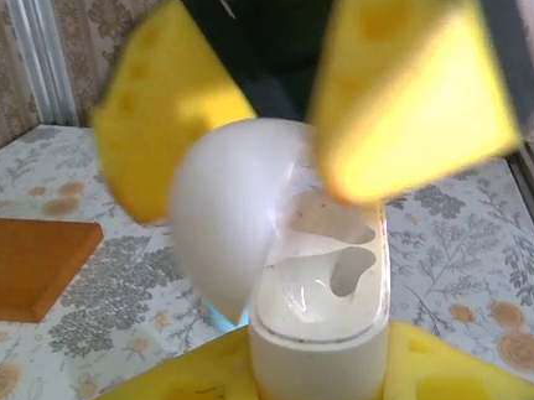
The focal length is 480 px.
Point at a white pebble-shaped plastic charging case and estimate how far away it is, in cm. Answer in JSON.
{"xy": [317, 343], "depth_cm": 6.2}
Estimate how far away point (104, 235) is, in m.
0.502
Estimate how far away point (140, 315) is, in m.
0.406
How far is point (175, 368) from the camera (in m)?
0.073
